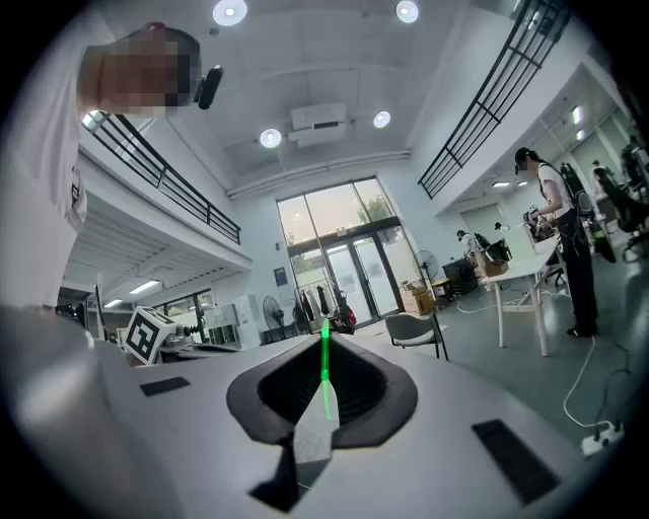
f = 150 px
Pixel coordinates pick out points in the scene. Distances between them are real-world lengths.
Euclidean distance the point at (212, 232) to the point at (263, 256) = 1.7 meters
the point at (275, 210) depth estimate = 4.4 meters
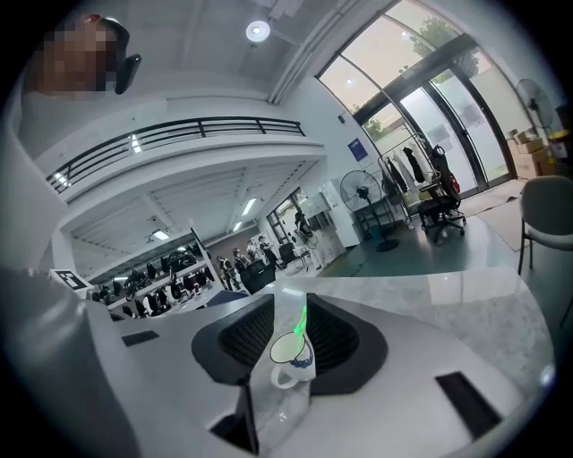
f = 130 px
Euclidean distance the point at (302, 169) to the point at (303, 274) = 3.0 meters
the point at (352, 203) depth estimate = 2.5 meters
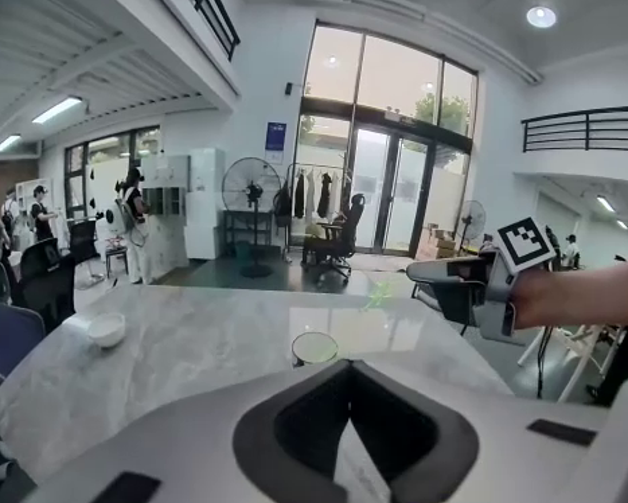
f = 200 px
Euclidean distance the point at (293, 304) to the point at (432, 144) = 4.2 meters
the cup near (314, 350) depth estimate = 0.3 meters
